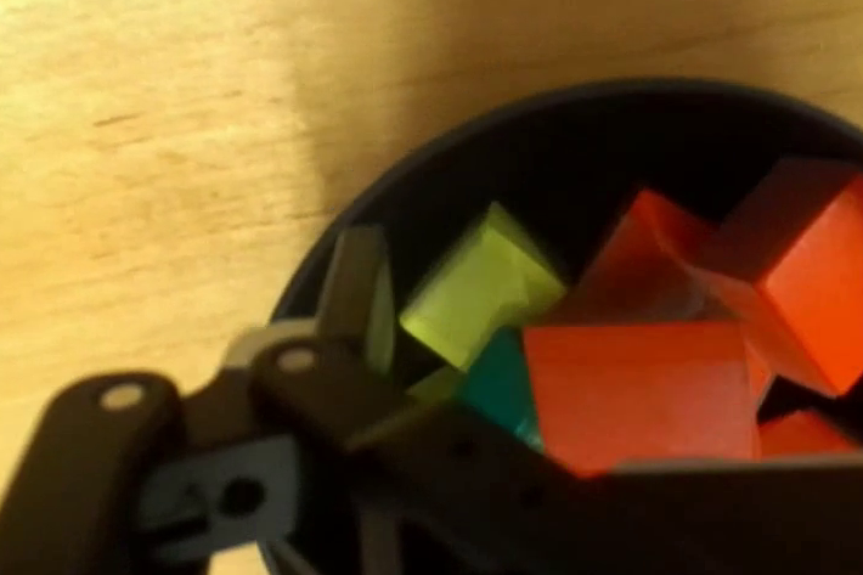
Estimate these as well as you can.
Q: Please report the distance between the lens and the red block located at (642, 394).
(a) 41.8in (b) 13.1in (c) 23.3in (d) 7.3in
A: (d)
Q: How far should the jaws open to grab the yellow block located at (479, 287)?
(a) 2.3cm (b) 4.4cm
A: (a)
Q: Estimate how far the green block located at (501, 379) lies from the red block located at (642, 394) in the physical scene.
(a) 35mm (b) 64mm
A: (a)
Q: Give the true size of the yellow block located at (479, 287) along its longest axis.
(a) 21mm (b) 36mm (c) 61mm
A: (b)
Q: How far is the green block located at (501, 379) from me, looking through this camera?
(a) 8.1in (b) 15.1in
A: (a)
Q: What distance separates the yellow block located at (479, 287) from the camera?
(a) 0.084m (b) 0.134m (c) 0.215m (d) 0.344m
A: (c)
